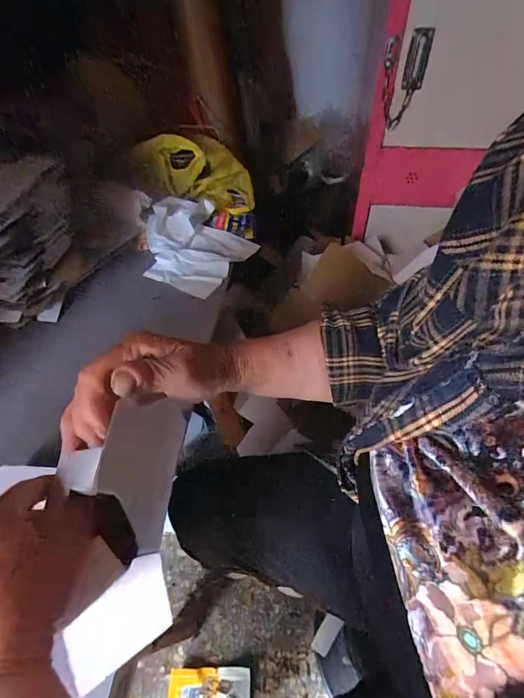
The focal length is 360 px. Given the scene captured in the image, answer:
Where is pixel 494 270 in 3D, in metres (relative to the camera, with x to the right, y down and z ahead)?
(0.106, -0.036, 0.163)

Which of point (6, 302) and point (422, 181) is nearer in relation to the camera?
point (6, 302)

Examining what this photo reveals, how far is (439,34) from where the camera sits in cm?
67.0

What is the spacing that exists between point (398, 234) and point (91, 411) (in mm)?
818

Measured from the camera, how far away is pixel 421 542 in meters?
0.172

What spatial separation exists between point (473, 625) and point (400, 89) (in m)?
0.842

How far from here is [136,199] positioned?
65.8 cm

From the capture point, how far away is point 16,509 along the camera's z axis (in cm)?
20.2

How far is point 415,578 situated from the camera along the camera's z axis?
0.523ft

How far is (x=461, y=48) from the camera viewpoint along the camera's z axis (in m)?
0.712

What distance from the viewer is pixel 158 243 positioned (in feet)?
2.036

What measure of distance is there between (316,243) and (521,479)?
2.791ft

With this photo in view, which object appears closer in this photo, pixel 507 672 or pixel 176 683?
pixel 507 672

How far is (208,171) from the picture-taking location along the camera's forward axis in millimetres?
752

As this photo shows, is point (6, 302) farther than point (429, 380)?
Yes

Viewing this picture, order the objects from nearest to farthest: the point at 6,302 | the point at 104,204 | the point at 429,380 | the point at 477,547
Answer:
the point at 477,547, the point at 429,380, the point at 6,302, the point at 104,204

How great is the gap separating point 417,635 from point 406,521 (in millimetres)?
45

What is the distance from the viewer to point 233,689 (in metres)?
0.644

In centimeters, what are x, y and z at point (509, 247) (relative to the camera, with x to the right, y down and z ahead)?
(10.8, -4.5, 15.6)

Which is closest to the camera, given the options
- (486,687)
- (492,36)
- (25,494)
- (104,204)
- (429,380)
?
(486,687)

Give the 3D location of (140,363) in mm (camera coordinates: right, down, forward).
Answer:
(-81, 10, 237)

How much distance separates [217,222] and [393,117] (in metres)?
0.422

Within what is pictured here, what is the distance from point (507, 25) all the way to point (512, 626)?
1.037 metres
